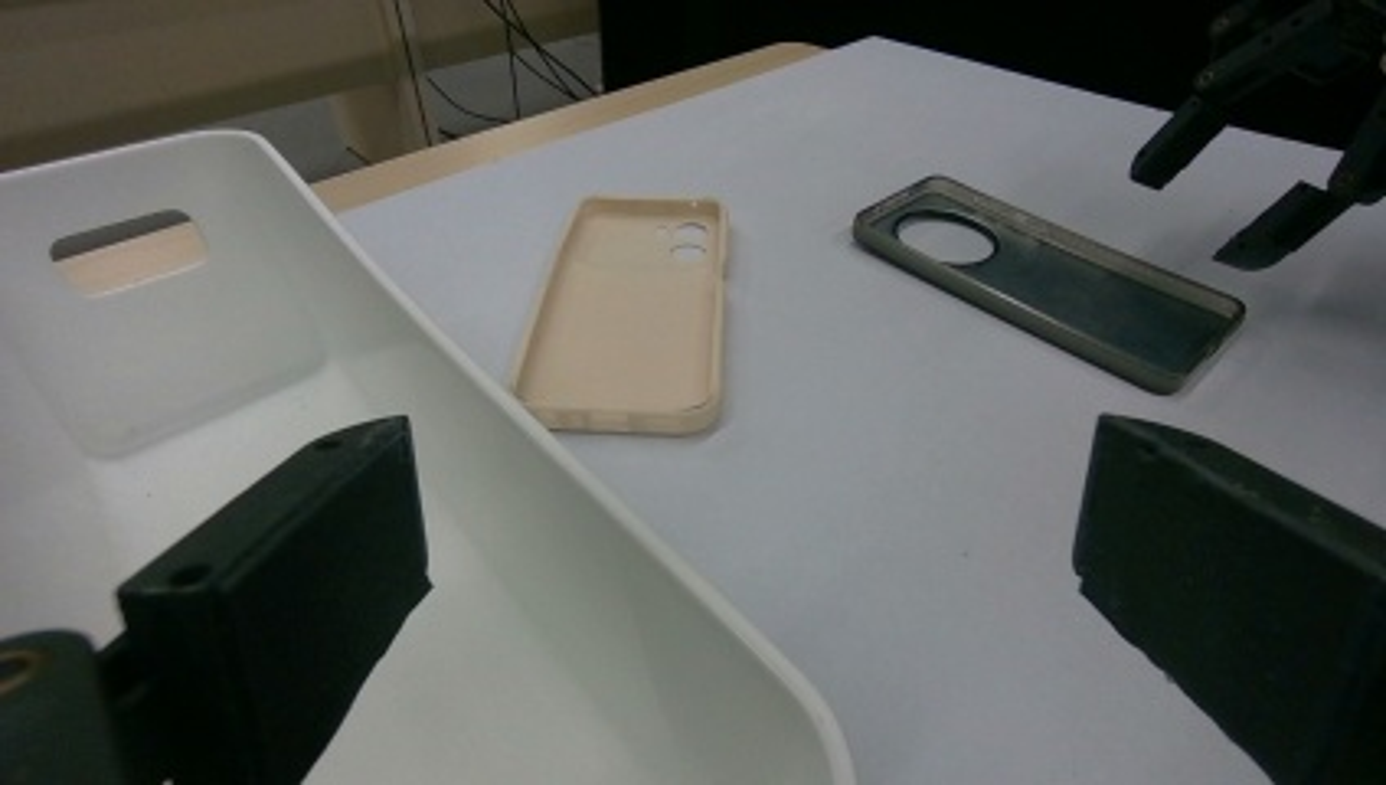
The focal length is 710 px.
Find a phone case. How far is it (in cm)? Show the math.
Pixel: (619, 367)
Opposite edges: (533, 311), (720, 318)
Size in the image = √((720 − 533)² + (318 − 311)²) = 187 px
Real size ≈ 8.3 cm
Distance = focal length × real size / size in the image = 710 × 8.3 / 187 = 31.5 cm
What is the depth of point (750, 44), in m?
1.400
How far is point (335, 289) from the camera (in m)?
0.215
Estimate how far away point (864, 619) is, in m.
0.209
